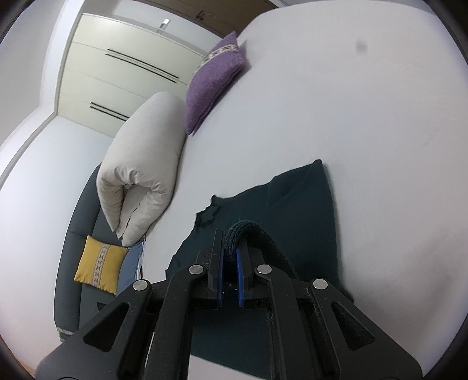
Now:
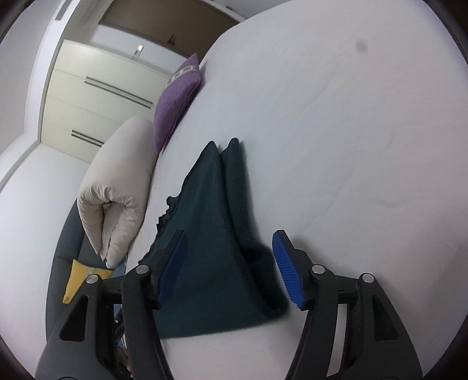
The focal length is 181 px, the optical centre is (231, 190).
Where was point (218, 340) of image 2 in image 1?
hidden
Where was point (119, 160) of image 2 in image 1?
[147, 140]
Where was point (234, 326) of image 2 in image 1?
hidden
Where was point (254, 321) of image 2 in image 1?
hidden
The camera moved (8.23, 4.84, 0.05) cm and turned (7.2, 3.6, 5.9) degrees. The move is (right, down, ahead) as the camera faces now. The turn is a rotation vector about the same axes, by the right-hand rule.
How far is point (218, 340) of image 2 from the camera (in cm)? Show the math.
Same point in image 1: hidden, so can't triangulate
Depth ≈ 13.2 cm
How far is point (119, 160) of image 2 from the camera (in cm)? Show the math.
Same point in image 1: (147, 140)
Lens distortion: too large to triangulate
Depth ≈ 70.3 cm
